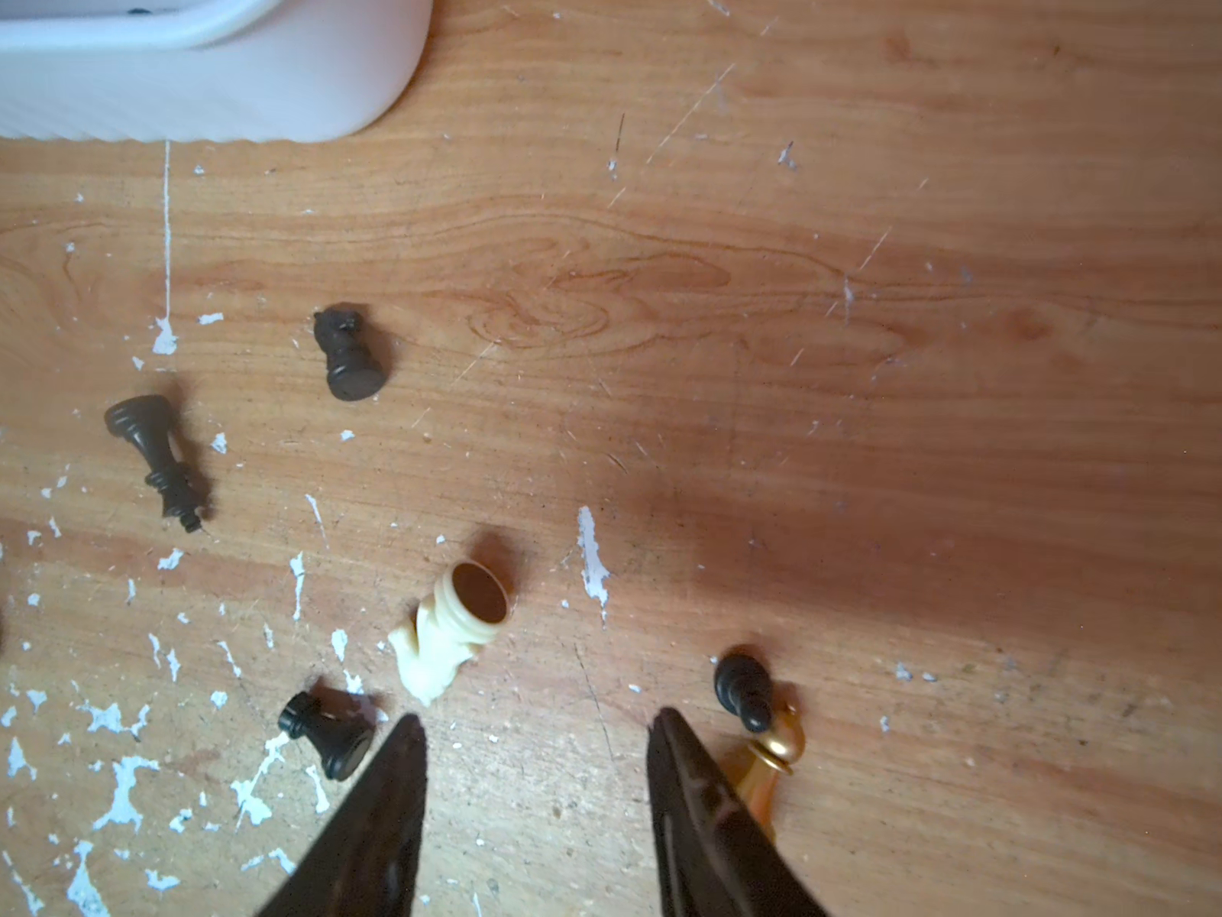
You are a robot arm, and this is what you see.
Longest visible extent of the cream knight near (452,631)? approximately 42 mm
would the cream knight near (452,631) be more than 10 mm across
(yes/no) yes
